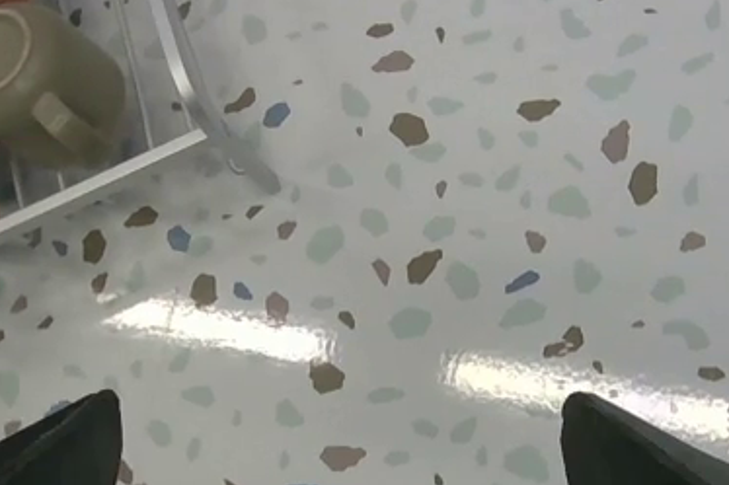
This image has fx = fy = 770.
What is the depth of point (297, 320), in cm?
37.2
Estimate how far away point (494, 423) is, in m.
0.339
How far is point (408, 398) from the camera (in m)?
0.351
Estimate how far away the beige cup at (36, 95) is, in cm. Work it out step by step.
Physical span ≈ 5.9 cm
Opposite edges: (2, 140), (83, 35)
Span in the image = sqrt((83 - 2)^2 + (140 - 35)^2) = 133 px
Distance = focal length * physical span / span in the image = 770 * 5.9 / 133 = 34.2 cm
